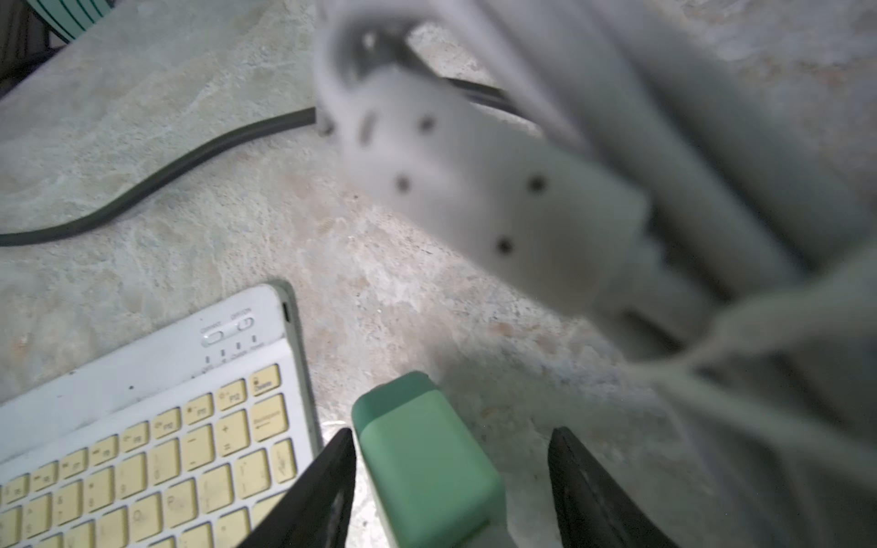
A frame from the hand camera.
(1) What's the tool-frame vertical offset between the gripper's line and the white keyboard @ column 153, row 450 in centimeters?
Solution: down by 3.6 cm
(2) Say whether the arm needs to shift left or right to align with the white keyboard @ column 153, row 450.
Solution: left
(3) How far away along the pointing direction is the white keyboard @ column 153, row 450 from the gripper fingertips in centimeters?
Solution: 2.3 cm
